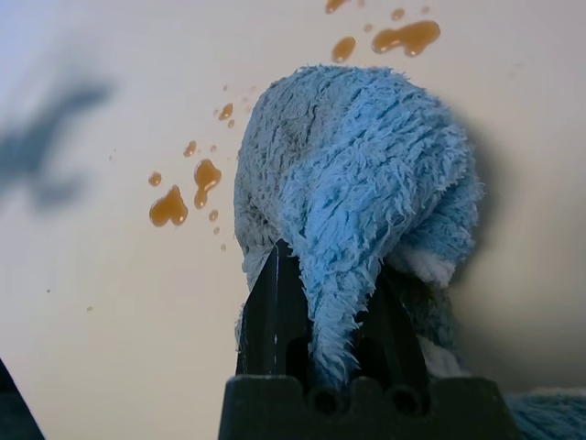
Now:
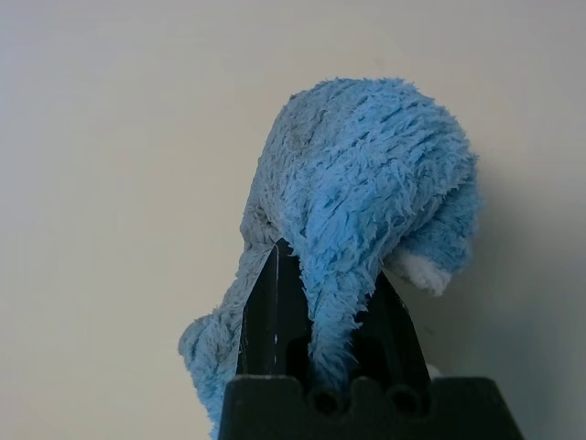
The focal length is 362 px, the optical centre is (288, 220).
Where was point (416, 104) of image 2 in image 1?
moved
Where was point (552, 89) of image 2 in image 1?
out of view
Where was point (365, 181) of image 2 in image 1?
moved
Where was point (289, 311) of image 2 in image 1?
on the gripper
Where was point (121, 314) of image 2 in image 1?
[530, 288]
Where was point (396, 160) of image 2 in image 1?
moved
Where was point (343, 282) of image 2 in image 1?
moved
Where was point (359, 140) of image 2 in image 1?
moved
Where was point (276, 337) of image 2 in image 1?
on the gripper
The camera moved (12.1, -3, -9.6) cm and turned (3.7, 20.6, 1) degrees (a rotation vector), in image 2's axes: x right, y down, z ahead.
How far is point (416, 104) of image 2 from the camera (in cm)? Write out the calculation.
In image 1: it moved, so can't triangulate
Estimated depth ~ 9.1 cm
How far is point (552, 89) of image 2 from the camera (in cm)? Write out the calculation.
In image 1: out of view, so can't triangulate
Estimated depth ~ 17.8 cm
